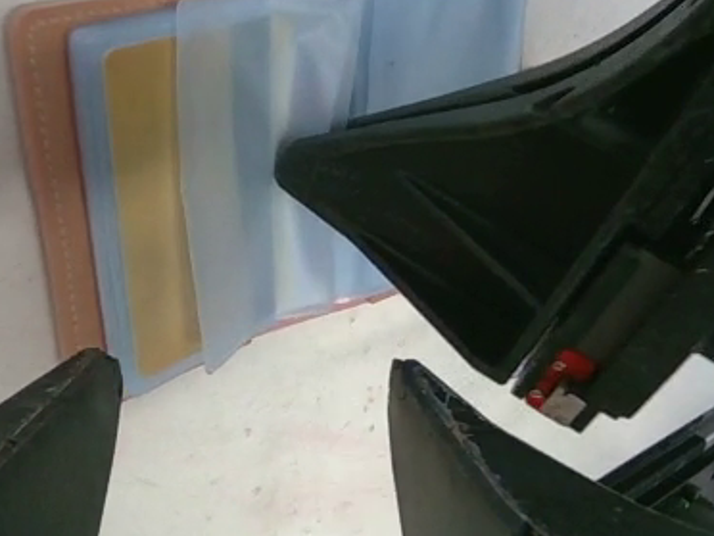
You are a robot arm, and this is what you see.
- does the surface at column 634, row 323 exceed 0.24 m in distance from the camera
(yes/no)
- No.
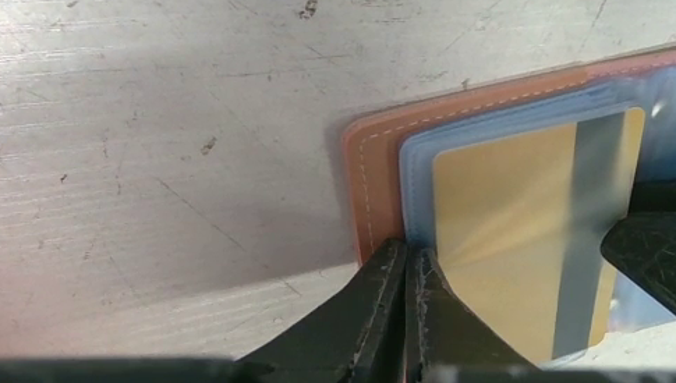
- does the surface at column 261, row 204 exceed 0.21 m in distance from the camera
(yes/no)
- No.
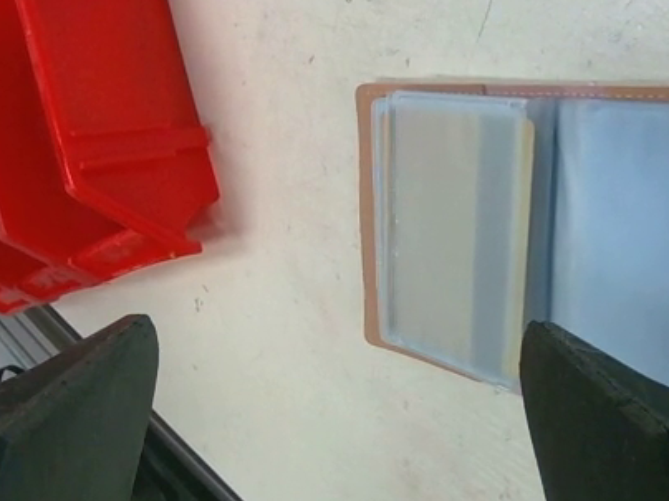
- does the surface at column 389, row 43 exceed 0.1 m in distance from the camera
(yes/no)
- Yes.
